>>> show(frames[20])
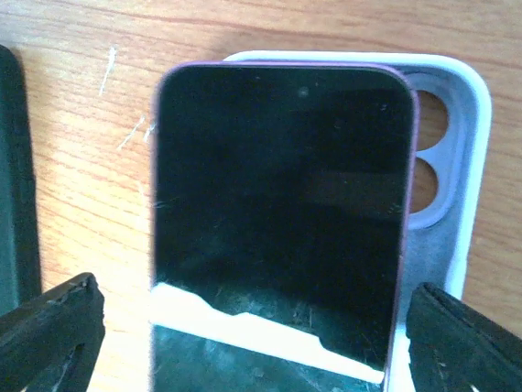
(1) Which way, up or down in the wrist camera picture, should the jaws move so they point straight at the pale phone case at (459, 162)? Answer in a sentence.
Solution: It's up.
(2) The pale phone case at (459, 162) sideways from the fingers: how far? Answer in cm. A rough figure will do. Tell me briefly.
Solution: Should be 5 cm right.
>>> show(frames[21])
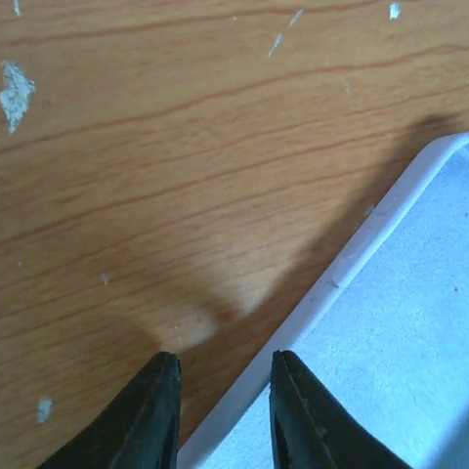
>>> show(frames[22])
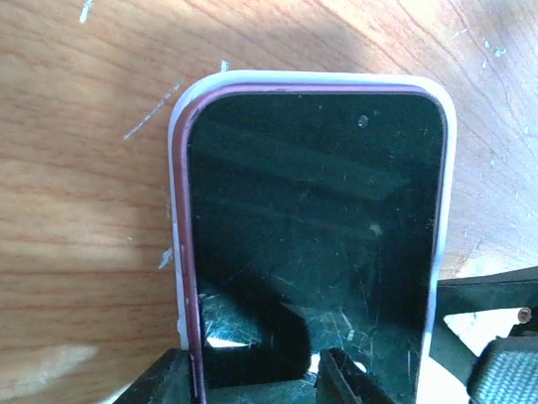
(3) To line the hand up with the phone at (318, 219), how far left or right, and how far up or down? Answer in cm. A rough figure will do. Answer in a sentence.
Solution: Adjust 1 cm right and 3 cm up.
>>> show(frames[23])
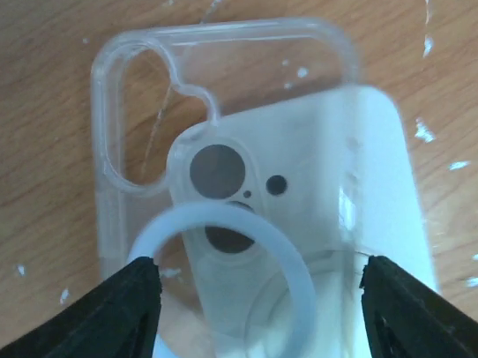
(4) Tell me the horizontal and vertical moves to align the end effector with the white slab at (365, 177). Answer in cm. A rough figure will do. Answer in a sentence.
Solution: Adjust 3 cm right and 2 cm up.
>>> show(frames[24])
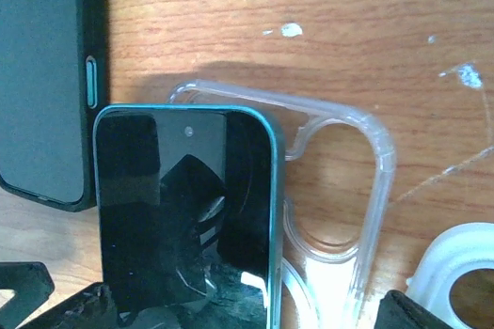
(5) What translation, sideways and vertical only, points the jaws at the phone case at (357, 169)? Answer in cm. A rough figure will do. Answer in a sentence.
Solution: Correction is 3 cm right and 3 cm up.
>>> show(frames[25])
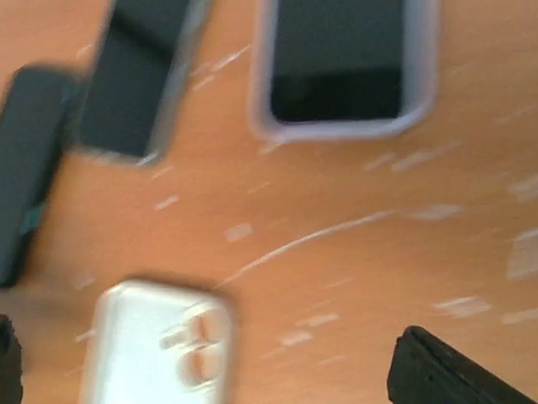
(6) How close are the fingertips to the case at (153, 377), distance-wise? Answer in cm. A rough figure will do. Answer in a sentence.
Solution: Distance is 16 cm.
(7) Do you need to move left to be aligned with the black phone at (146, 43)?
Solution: yes
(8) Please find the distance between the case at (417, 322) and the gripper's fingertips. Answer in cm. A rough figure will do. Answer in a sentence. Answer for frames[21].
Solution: It measures 6 cm.
